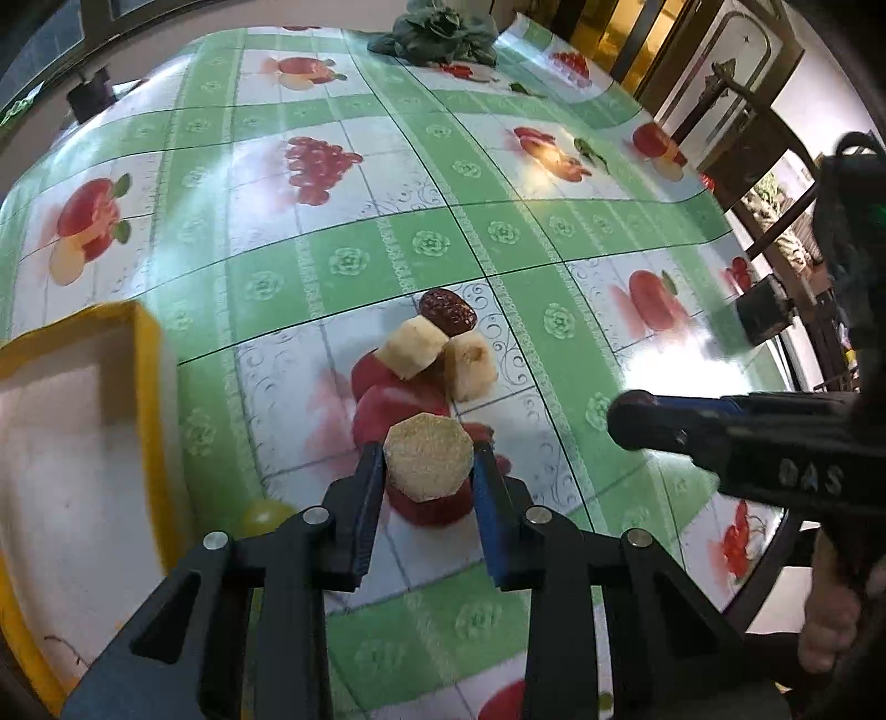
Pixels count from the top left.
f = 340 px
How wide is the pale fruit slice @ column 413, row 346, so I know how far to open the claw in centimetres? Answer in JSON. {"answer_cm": 2.7}
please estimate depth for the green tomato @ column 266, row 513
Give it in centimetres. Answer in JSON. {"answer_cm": 11.2}
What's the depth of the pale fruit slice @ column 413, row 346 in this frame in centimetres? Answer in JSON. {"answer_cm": 14.1}
